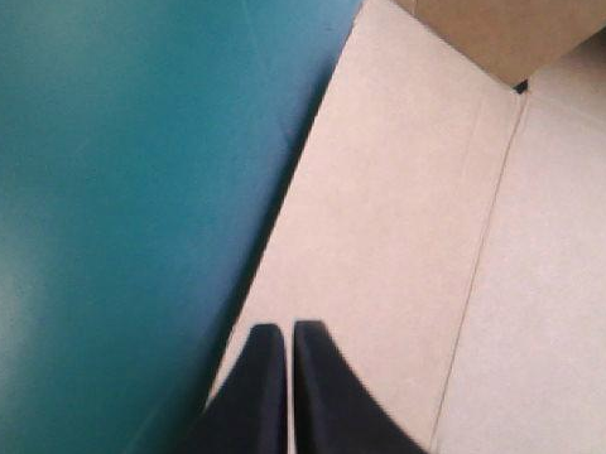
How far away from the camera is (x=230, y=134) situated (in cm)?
27.1

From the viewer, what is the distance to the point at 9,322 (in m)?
0.235

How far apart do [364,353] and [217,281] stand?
6.8 centimetres

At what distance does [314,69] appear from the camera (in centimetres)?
28.7

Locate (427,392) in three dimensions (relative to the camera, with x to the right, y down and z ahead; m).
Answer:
(0.051, 0.069, 0.265)

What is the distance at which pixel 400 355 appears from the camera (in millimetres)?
266

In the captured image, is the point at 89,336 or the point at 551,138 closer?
the point at 89,336

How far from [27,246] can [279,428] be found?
188 millimetres

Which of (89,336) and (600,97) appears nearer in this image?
(89,336)

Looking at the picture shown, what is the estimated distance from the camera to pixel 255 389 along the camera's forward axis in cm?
9.1

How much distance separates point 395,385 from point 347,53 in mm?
151

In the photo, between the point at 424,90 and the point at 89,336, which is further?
the point at 424,90

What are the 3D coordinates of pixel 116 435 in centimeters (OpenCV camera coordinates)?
(-6.9, 7.8, 23.4)

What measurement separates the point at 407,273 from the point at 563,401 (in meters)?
0.086

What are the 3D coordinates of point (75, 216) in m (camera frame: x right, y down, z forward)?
(-0.091, -0.004, 0.249)

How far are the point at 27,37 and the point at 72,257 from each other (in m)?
0.098

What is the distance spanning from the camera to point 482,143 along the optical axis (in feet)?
0.976

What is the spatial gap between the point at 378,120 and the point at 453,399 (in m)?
0.127

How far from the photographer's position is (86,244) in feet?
0.811

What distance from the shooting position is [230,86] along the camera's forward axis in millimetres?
276

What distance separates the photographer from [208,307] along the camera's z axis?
25.2 centimetres
